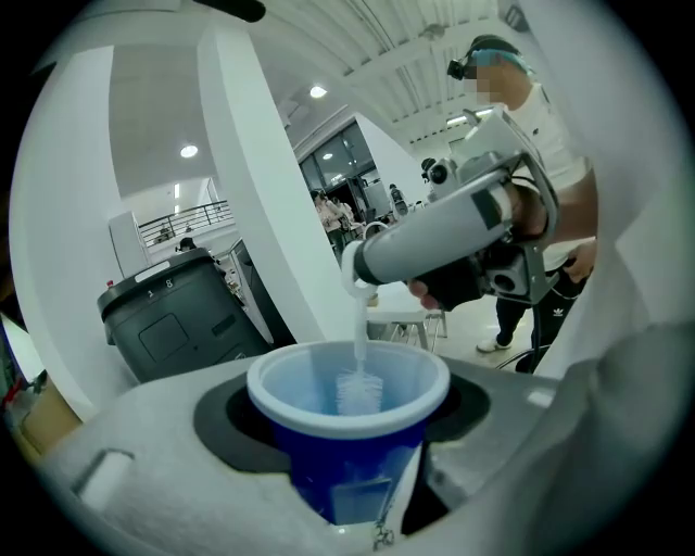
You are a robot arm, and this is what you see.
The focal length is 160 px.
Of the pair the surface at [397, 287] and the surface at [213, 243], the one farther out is the surface at [213, 243].
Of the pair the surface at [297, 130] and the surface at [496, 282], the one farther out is the surface at [297, 130].
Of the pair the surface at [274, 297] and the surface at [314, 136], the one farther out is the surface at [314, 136].
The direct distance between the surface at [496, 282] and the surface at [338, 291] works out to 0.535 meters.
